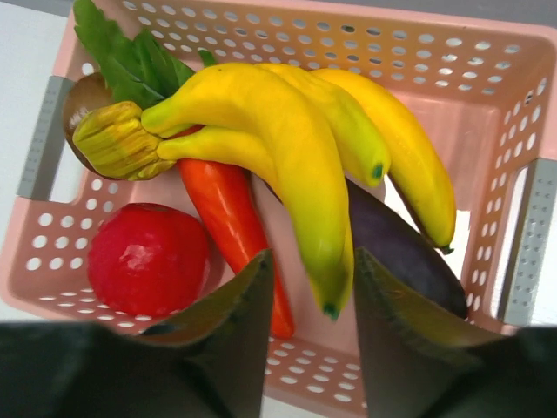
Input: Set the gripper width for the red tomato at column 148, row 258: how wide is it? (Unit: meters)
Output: 0.073 m
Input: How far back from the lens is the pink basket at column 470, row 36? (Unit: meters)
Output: 0.196 m
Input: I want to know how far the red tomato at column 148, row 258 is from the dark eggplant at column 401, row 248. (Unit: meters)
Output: 0.151 m
